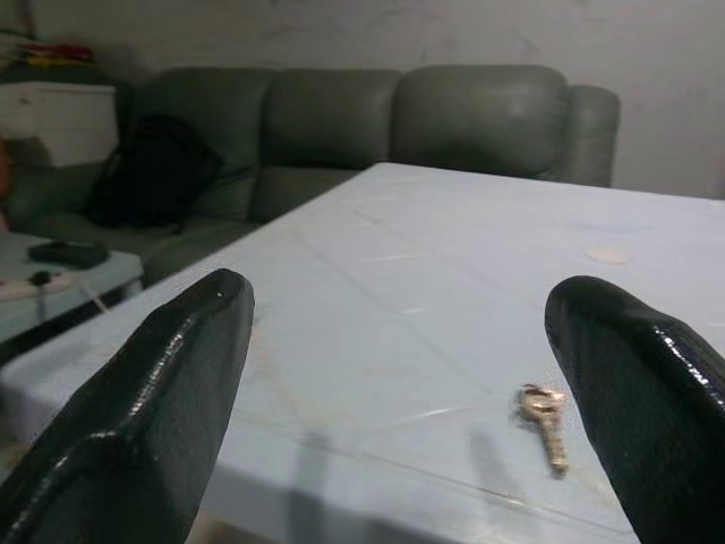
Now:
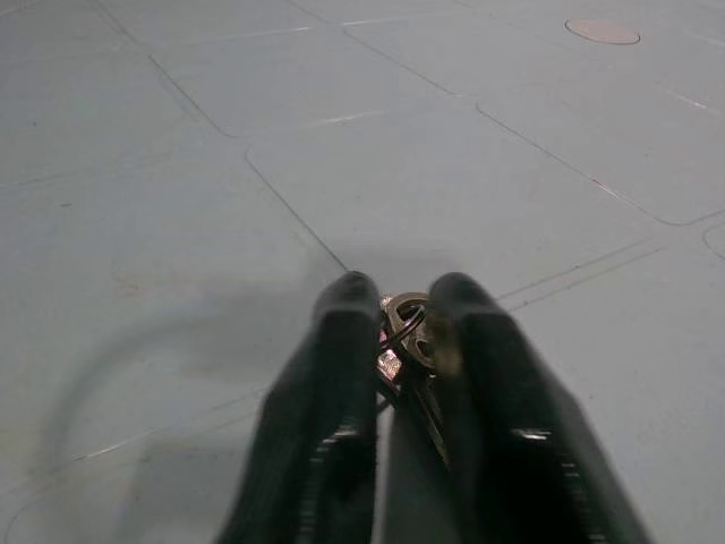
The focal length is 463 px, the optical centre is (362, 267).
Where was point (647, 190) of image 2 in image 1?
hidden
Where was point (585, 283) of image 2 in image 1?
hidden
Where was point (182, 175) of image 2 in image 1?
[392, 324]
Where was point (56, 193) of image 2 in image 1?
[339, 329]
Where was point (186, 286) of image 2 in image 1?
[410, 366]
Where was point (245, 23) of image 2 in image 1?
[395, 249]
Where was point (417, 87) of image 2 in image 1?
[498, 285]
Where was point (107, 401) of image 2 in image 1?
[395, 400]
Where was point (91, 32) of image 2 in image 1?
[318, 254]
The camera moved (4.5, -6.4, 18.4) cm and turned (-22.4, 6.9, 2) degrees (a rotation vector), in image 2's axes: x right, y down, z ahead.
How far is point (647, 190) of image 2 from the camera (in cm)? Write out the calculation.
Match in image 1: hidden, so can't triangulate
Estimated depth ≈ 18.6 cm
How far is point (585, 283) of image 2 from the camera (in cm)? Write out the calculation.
Match in image 1: hidden, so can't triangulate
Estimated depth ≈ 14.5 cm
